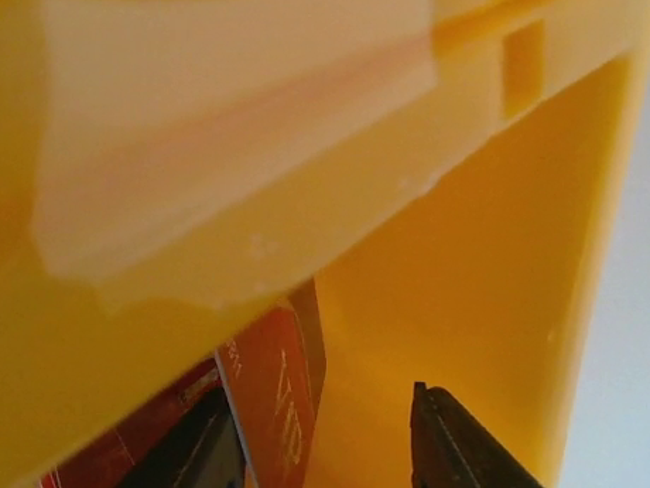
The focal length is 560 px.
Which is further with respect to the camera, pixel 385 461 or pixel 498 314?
pixel 385 461

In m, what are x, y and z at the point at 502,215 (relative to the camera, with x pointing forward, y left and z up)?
(0.089, -0.028, 0.005)

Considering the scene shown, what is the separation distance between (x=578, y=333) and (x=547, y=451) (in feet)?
0.109

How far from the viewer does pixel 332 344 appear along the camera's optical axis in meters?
0.144

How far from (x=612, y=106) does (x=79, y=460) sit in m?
0.106

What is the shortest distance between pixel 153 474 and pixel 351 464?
0.077m

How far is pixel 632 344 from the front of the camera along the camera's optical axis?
233mm

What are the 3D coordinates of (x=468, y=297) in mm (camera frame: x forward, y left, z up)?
(105, -27, -10)

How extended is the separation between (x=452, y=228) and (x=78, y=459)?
3.17 inches

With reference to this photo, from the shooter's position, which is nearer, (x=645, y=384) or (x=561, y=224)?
(x=561, y=224)

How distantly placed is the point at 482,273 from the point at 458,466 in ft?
0.133

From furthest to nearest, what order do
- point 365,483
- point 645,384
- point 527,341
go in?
point 645,384, point 365,483, point 527,341

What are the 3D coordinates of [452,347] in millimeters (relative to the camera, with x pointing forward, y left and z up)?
(115, -26, -21)

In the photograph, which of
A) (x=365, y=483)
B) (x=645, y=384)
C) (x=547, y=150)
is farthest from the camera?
(x=645, y=384)

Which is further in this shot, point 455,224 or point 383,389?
point 383,389

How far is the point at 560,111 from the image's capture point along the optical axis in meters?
0.072

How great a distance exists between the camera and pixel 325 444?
5.37 inches

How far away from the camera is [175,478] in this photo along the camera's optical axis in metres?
0.063

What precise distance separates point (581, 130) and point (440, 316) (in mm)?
51

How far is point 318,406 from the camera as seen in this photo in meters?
0.144

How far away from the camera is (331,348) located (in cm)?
14.5

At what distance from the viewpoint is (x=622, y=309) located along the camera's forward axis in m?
0.227

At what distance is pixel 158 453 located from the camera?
0.225ft
